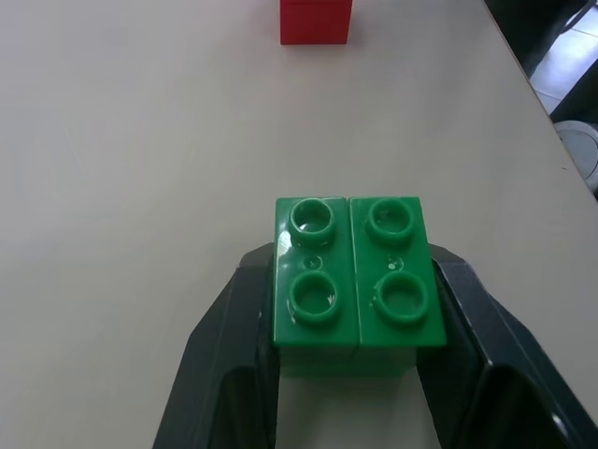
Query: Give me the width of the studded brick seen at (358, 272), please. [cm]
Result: 3.2
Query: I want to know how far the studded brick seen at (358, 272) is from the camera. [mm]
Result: 73
